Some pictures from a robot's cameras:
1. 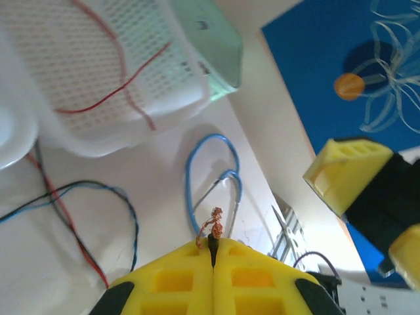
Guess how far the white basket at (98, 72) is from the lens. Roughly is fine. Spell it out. thirty-eight centimetres
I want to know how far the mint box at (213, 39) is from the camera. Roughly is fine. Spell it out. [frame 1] fifty-two centimetres
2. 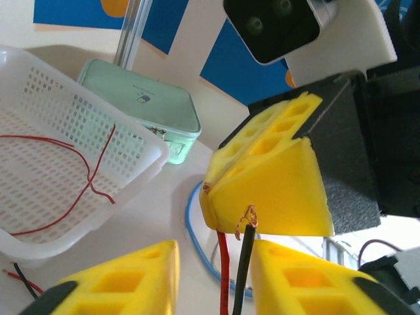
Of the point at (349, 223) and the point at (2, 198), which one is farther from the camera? the point at (2, 198)
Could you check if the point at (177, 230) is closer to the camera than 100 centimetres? yes
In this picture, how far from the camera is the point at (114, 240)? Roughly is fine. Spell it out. thirty-seven centimetres
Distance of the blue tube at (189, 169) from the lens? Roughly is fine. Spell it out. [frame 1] forty-six centimetres
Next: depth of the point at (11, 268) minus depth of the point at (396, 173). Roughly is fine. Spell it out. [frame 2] eighteen centimetres
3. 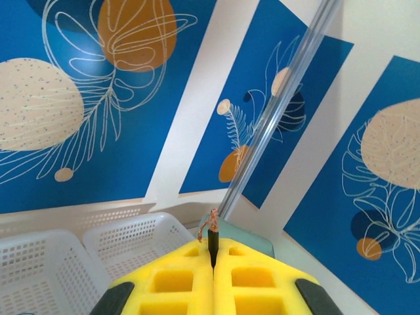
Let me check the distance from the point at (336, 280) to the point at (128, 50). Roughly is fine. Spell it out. eighty-three centimetres
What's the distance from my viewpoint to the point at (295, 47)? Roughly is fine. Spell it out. eighty-one centimetres
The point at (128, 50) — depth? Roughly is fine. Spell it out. forty-nine centimetres
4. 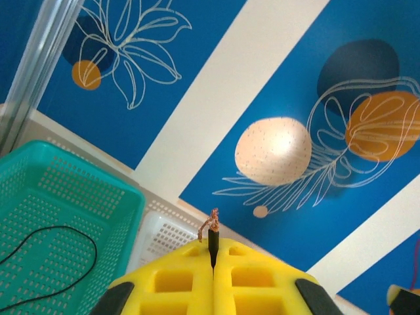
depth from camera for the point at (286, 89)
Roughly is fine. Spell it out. fifty-three centimetres
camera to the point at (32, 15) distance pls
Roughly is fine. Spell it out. forty-four centimetres
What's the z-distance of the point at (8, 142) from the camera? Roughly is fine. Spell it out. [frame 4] fifty-seven centimetres
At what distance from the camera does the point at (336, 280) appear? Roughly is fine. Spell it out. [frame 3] seventy-seven centimetres
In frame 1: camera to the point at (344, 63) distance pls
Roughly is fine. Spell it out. fifty-nine centimetres
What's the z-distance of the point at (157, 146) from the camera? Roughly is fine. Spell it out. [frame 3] sixty-seven centimetres
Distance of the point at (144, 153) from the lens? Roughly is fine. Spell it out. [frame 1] forty centimetres
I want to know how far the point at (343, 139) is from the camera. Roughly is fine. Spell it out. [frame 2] nine centimetres
